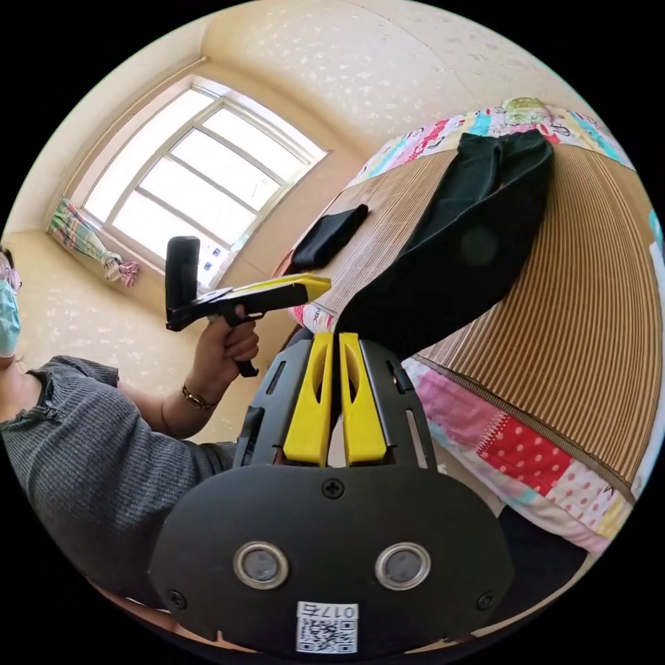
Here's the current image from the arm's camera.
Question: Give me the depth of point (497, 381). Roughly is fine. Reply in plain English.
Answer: It's roughly 6 inches from the lens.

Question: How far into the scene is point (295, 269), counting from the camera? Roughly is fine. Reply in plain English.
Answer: Estimated at 31 inches.

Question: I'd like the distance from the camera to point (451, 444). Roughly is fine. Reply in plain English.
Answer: Somewhere near 8 inches.

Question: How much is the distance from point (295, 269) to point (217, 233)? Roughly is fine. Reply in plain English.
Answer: My estimate is 49 inches.

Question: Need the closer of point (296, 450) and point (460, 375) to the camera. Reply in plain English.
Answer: Point (296, 450) is closest.

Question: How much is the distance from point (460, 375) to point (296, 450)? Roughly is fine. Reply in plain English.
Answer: Estimated: 8 inches.

